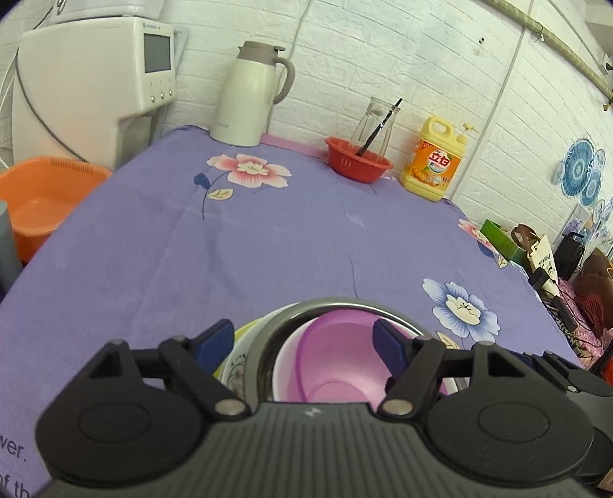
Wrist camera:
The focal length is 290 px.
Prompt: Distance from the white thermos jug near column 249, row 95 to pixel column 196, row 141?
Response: 154 millimeters

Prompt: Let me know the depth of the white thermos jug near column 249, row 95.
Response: 550 millimeters

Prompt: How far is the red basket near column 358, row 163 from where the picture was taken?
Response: 621 millimeters

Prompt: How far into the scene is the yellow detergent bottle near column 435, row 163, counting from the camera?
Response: 715 millimeters

